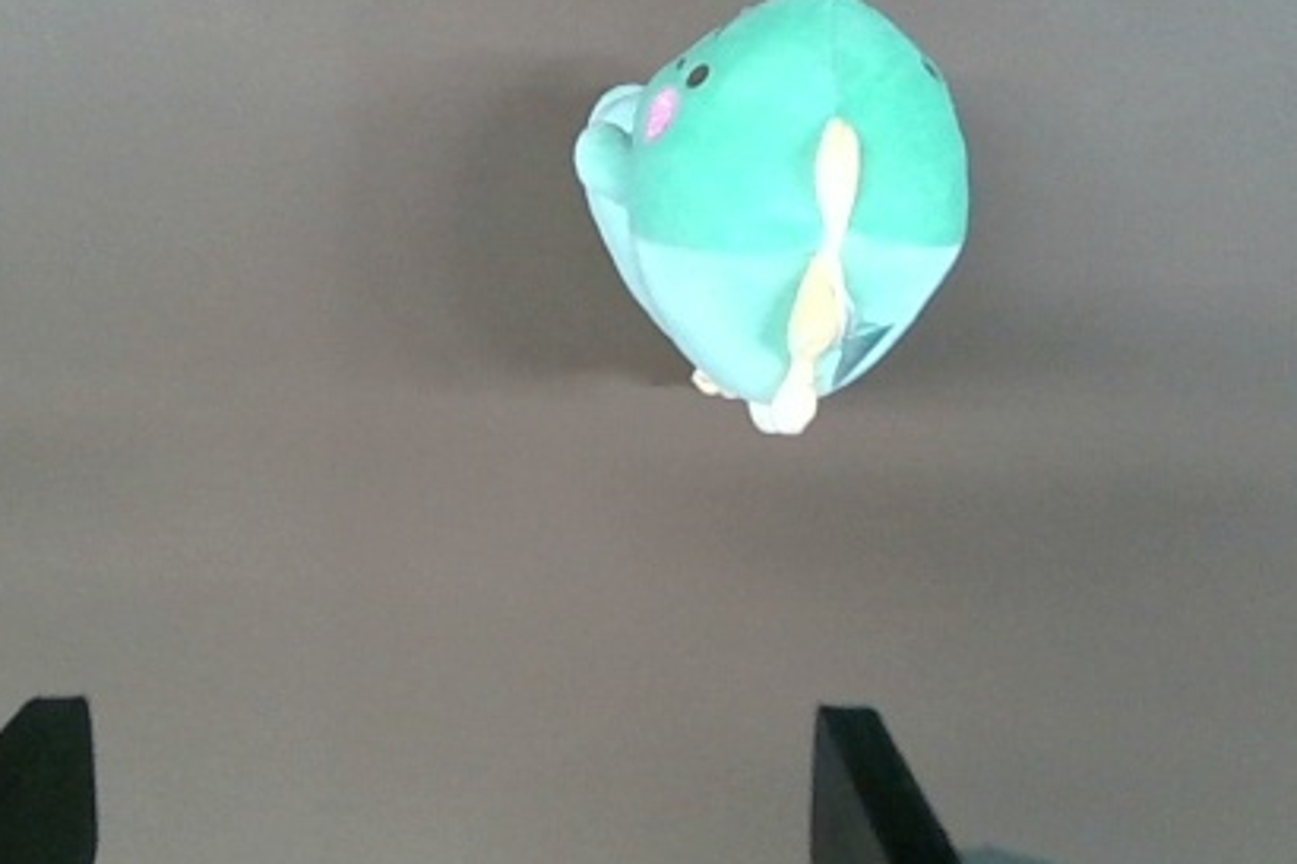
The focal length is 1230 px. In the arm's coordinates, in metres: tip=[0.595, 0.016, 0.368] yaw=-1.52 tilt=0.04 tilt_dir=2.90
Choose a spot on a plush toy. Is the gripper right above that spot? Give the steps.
Plush toy: at (779, 181)
Spot straight below the gripper: (522, 293)
Offset right in the image ~ 0.076 m
Offset up in the image ~ 0.060 m
Image right, in the arm's axes = (cos(yaw), sin(yaw)) = (cos(-1.52), sin(-1.52)) = (0.051, -0.999)
Image up, in the arm's axes = (-sin(yaw), cos(yaw)) = (0.999, 0.051)
Move = offset right * image right + offset up * image up = 0.076 * (0.051, -0.999) + 0.060 * (0.999, 0.051) = (0.064, -0.073) m
Target = tip + move = (0.595, 0.016) + (0.064, -0.073) = (0.659, -0.057) m
Length of the move = sqrt(0.064**2 + (-0.073)**2) = 0.097 m
Lined up (within 0.02 m)? 0.097 >= 0.02, so no
